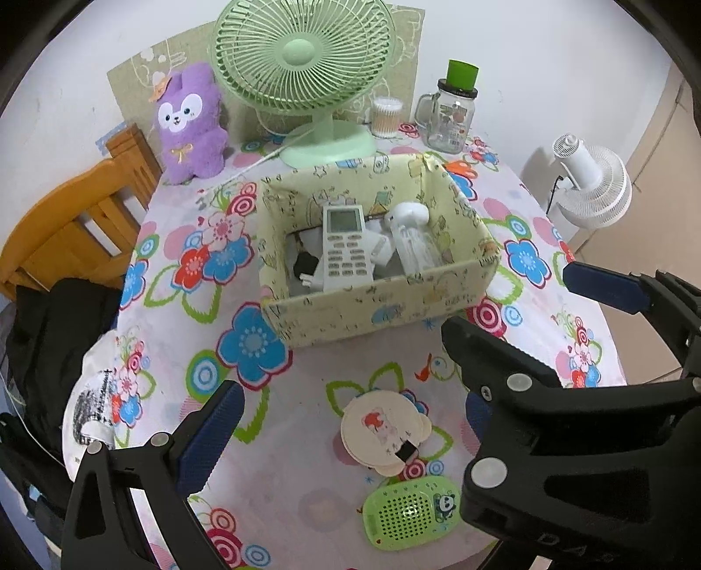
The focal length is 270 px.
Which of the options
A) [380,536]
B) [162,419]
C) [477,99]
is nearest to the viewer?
[380,536]

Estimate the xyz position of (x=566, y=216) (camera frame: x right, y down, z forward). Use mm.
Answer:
(640, -268, 585)

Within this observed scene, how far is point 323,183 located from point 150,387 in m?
0.30

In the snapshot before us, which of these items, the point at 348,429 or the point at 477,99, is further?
the point at 477,99

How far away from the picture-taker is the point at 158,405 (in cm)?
23.0

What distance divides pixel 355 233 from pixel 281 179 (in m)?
0.10

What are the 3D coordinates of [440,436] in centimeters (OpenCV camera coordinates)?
(8.5, 12.6, 22.9)

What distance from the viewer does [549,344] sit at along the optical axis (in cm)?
26.8

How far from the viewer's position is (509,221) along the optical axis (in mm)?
357

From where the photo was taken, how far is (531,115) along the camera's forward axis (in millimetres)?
480

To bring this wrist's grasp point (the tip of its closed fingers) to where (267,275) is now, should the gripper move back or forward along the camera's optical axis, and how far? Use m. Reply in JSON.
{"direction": "forward", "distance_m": 0.062}

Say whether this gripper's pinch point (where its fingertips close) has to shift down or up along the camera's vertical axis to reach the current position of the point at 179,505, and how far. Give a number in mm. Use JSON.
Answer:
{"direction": "down", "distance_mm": 18}

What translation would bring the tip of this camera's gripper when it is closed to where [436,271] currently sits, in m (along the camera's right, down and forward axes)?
(0.062, -0.060, 0.061)

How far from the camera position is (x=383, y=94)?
1.399 ft

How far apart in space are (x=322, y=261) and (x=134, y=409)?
287 mm

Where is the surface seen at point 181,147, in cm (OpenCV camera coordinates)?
(-29.1, -26.7, 32.7)

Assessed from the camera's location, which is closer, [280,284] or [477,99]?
[280,284]

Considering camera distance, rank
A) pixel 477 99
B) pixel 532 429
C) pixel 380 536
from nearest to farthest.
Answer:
1. pixel 532 429
2. pixel 380 536
3. pixel 477 99

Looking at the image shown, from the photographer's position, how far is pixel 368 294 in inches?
7.49

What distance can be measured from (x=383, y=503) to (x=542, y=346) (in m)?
0.25

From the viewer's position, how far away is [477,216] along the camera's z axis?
221 millimetres

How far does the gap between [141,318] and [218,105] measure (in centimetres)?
36.5

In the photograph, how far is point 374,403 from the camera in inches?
9.27

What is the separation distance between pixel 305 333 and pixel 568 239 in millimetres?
1465

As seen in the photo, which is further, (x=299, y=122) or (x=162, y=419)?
(x=299, y=122)

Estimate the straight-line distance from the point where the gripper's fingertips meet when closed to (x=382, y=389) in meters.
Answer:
0.13

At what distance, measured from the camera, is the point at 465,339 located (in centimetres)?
8.9
